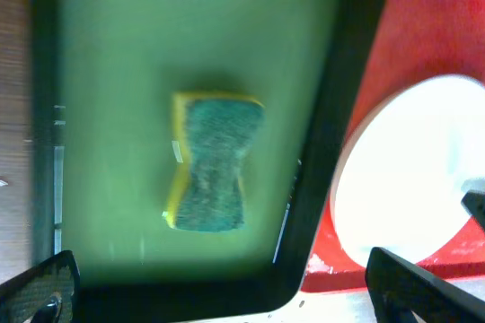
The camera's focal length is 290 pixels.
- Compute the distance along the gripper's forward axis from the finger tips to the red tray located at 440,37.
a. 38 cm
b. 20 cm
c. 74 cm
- b.
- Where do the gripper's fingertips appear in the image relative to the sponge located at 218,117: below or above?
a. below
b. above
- a.
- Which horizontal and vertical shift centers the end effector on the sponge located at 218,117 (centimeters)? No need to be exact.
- Left 0 cm / up 2 cm.
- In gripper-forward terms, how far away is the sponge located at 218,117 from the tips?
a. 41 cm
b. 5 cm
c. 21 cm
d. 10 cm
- d.
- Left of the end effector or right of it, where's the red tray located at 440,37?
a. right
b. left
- a.
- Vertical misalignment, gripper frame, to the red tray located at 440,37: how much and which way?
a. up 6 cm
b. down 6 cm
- a.
